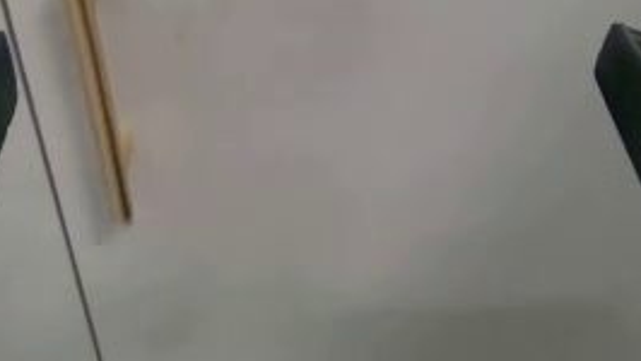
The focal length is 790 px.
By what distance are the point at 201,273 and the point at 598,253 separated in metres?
0.227

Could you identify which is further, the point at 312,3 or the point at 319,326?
the point at 319,326

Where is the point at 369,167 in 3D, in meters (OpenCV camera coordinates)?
(0.024, -0.008, 0.395)

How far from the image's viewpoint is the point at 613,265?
1.553 ft

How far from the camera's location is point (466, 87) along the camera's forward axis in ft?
1.175

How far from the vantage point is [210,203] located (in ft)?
1.337

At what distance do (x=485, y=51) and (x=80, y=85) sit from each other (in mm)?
179

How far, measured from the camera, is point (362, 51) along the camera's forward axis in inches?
13.27

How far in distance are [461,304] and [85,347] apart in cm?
24.0

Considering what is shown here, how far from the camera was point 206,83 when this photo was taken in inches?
13.56

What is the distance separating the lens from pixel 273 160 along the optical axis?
0.385 metres

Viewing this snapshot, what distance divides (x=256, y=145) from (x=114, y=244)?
4.36 inches

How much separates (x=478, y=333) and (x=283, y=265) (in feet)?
0.483

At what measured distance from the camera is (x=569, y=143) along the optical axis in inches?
15.41

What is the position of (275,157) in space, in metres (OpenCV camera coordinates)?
(-0.023, -0.012, 0.384)

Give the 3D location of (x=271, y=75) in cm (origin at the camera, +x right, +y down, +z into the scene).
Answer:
(-2.2, -4.7, 34.4)

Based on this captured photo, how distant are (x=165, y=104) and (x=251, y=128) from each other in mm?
43

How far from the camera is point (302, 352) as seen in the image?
52.9 centimetres

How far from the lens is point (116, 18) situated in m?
0.313

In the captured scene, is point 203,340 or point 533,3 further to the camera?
point 203,340
